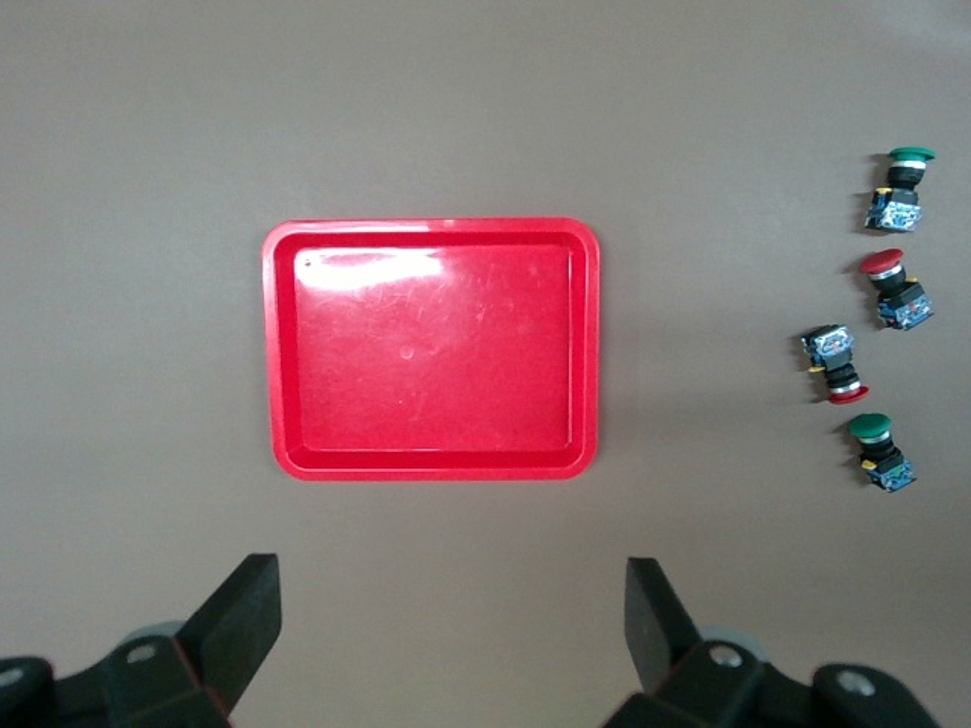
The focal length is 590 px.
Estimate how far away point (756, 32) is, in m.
0.577
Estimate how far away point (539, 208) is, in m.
0.601
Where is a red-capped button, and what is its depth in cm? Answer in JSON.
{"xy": [888, 258], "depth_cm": 58.1}
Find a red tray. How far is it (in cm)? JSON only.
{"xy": [433, 345], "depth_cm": 61.9}
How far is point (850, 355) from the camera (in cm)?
59.6
